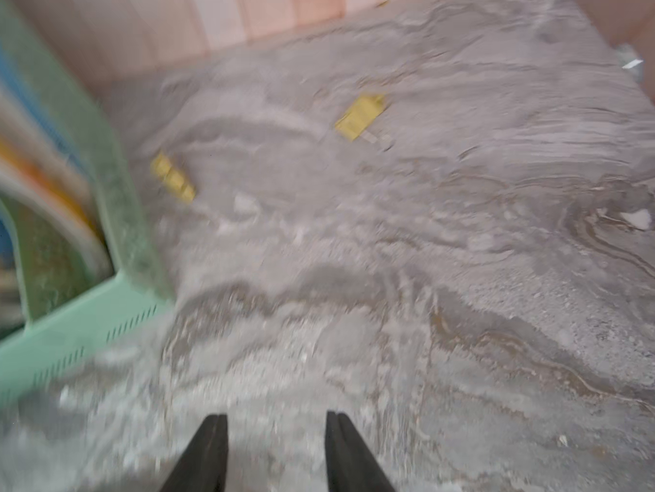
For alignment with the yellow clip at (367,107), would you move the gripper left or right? right
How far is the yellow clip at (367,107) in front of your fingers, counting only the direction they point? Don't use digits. twenty-nine centimetres
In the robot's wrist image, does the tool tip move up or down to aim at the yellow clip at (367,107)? up
